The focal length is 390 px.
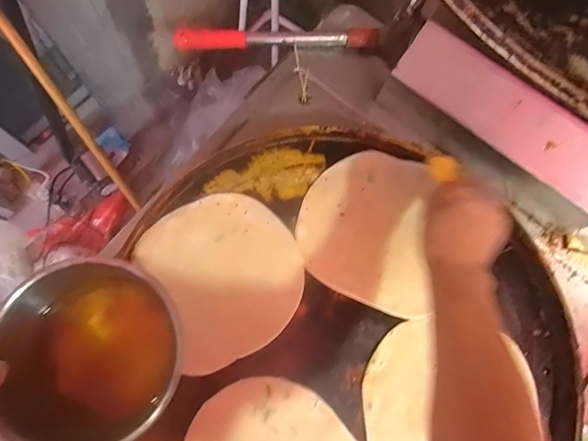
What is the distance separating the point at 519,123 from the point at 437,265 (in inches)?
10.32

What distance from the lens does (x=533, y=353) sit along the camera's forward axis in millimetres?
515

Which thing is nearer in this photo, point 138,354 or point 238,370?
point 138,354

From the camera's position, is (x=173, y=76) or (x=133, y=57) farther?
(x=173, y=76)

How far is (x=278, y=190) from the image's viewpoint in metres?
0.541

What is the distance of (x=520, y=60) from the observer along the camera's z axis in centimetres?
46.0

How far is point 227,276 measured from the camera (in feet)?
1.659

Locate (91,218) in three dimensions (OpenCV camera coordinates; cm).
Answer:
(-61.5, -0.5, 113.4)

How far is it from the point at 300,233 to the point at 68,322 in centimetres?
29.2

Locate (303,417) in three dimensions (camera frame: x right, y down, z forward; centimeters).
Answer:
(1.1, 23.7, 47.2)

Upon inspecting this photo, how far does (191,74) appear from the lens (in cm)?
119.1

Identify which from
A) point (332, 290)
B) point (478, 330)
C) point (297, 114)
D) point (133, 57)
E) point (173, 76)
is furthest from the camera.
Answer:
point (173, 76)

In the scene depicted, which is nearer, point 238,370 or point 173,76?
point 238,370

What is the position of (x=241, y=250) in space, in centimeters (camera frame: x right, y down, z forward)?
(-7.0, 4.0, 51.5)

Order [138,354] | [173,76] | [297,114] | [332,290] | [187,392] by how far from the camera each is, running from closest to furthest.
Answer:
[138,354]
[187,392]
[332,290]
[297,114]
[173,76]

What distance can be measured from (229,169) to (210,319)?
205mm

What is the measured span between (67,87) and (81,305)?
3.711ft

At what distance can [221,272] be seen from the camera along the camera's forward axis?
0.506 m

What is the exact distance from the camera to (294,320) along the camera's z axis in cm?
50.0

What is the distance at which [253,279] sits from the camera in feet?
1.669

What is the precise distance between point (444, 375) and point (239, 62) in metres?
1.129

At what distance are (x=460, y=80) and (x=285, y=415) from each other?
486 millimetres

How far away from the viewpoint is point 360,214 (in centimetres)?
54.1
